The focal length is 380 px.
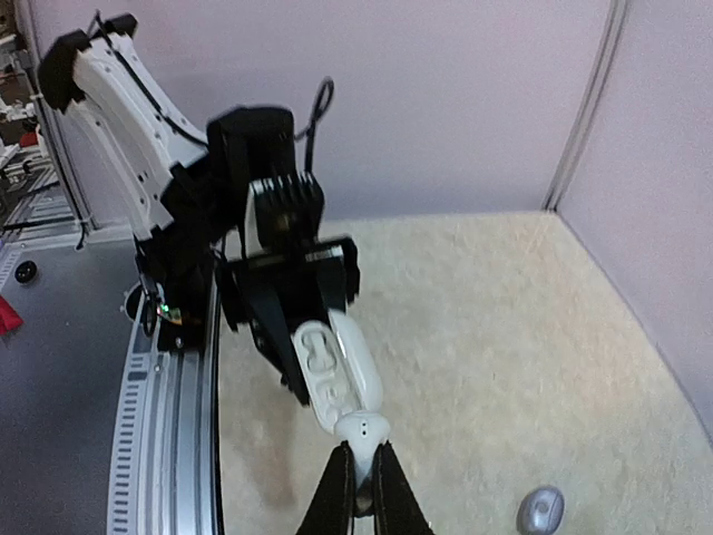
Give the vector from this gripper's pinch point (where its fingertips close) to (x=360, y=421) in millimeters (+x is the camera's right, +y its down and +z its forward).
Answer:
(-1, -12, 1)

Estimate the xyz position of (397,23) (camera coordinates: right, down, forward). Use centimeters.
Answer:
(6.0, -37.3, 50.4)

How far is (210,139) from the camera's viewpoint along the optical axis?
28.2 cm

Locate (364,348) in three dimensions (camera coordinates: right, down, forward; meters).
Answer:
(0.004, 0.043, 0.198)

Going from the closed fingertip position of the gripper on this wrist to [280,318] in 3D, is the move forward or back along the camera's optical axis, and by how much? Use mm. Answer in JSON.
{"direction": "forward", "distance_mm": 132}

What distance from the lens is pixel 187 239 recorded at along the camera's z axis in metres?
0.427

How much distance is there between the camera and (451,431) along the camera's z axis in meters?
0.421

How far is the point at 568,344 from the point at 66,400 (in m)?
0.738

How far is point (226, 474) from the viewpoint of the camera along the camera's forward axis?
1.186ft

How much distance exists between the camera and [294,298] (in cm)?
25.7

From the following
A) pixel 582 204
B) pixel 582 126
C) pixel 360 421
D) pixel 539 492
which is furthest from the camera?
pixel 582 204

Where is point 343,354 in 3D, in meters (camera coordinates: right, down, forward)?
(-0.008, 0.048, 0.200)

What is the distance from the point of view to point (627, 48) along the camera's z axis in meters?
0.508

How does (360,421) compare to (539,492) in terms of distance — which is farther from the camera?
(539,492)

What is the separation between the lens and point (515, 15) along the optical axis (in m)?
0.508

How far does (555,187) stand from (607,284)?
0.278m

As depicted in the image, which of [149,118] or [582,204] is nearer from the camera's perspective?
[149,118]

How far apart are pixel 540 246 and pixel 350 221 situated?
376mm

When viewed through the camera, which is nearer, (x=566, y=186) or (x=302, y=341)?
(x=302, y=341)

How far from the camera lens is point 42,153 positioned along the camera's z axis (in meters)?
0.807

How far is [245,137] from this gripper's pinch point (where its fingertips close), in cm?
23.1

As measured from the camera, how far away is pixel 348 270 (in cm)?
27.6

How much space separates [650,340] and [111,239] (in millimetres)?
1009

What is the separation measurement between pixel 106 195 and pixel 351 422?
0.715 meters

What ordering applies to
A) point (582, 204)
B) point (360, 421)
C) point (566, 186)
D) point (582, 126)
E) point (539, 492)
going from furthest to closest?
1. point (566, 186)
2. point (582, 204)
3. point (582, 126)
4. point (539, 492)
5. point (360, 421)

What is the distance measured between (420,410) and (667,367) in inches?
18.20

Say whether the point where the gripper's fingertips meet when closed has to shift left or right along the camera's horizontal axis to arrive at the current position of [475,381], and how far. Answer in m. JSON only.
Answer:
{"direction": "right", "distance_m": 0.154}
